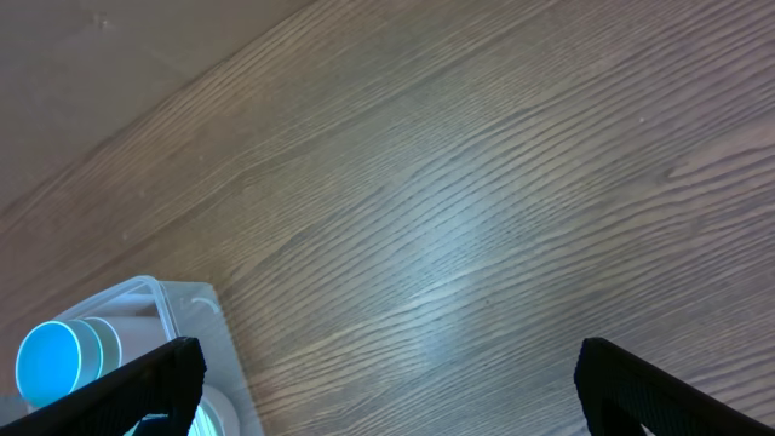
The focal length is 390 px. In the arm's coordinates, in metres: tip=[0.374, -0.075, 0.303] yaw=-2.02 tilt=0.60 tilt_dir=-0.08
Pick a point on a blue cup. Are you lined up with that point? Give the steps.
Blue cup: at (61, 350)
Spot straight below the gripper: (459, 288)
Offset right in the picture ≈ -0.360 m
Offset up in the picture ≈ -0.058 m
Picture right, in the arm's axes = (cos(yaw), sin(yaw)) = (cos(-2.02), sin(-2.02)) = (-0.434, -0.901)
Picture up, in the arm's axes = (-sin(yaw), cos(yaw)) = (0.901, -0.434)
Move = offset right × picture right + offset up × picture up = -0.360 × (-0.434, -0.901) + (-0.058) × (0.901, -0.434) = (0.104, 0.350) m
New position = tip + move = (0.374, -0.075) + (0.104, 0.350) = (0.478, 0.275) m
Length of the move = √(0.104² + 0.350²) = 0.365 m
Lined up (within 0.02 m)? 0.365 ≥ 0.02, so no
